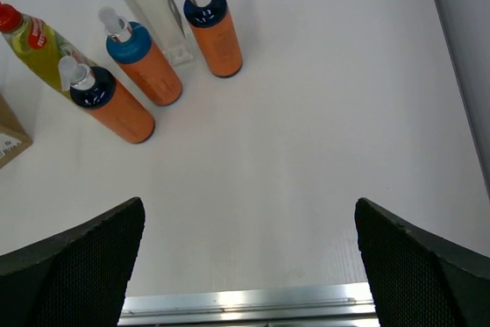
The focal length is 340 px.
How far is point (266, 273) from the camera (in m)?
0.445
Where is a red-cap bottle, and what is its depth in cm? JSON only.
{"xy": [5, 17], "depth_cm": 37.3}
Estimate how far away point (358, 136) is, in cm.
48.6
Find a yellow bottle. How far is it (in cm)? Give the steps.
Position in the image: (37, 44)
Opposite edges: (21, 59), (48, 26)
Span in the image = sqrt((48 - 21)^2 + (59 - 26)^2) = 43 px
True span: about 5.3 cm
Depth = focal length * true span / span in the image = 340 * 5.3 / 43 = 41.9 cm
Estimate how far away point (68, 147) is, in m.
0.535
